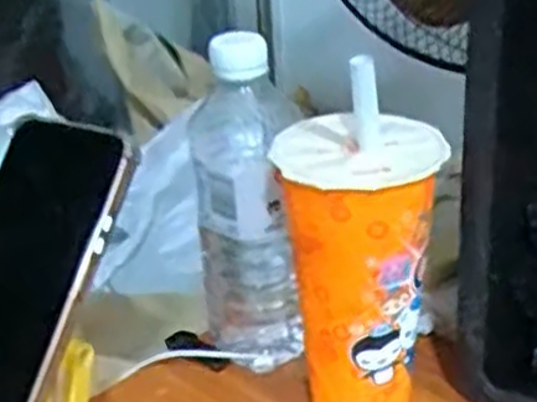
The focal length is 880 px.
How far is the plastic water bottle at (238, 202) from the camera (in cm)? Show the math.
Edge pixels: (251, 31), (251, 370)
True span ≈ 21.0 cm
Apparent span = 370 - 31 = 339 px
Distance = focal length · true span / apparent span = 880 · 21.0 / 339 = 54.5 cm
